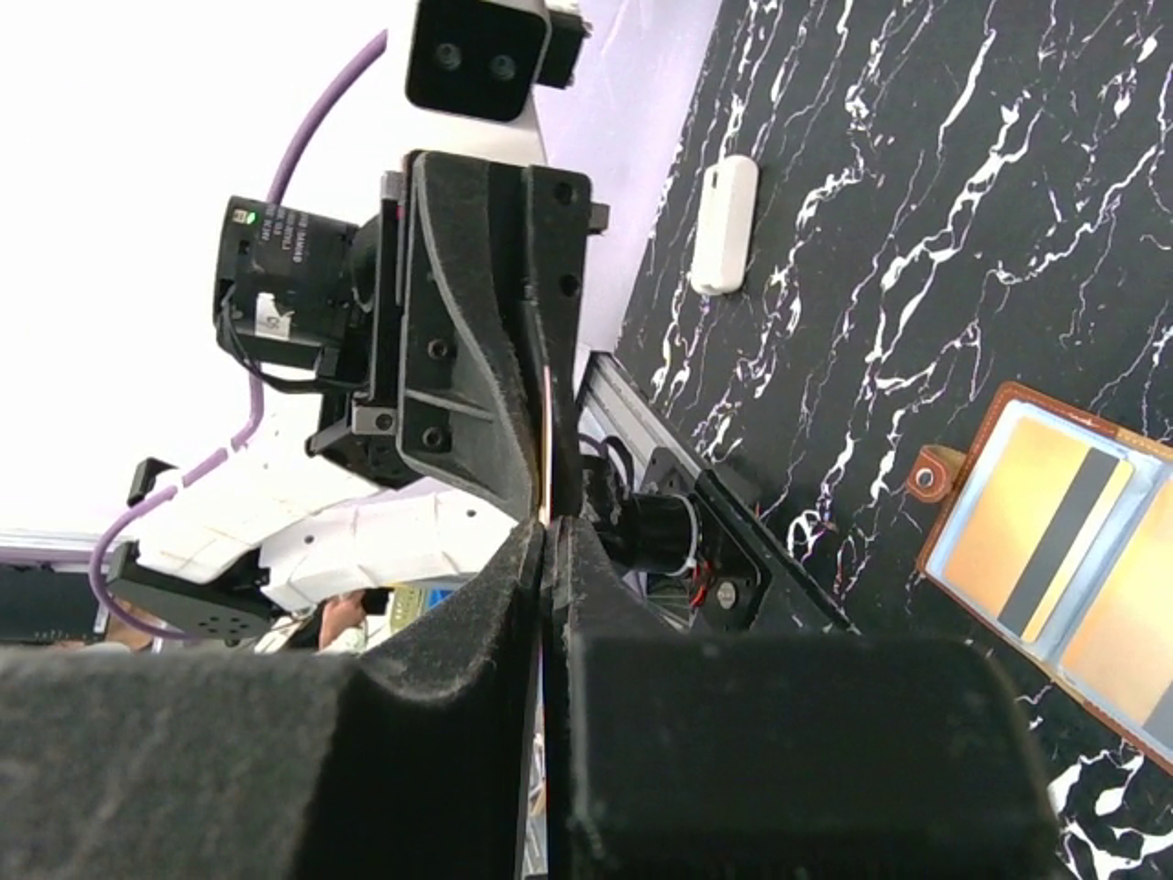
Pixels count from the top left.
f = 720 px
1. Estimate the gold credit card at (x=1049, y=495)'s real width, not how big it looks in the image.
51 mm
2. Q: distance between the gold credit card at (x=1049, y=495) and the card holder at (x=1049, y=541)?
19 mm
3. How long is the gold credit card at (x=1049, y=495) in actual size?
86 mm
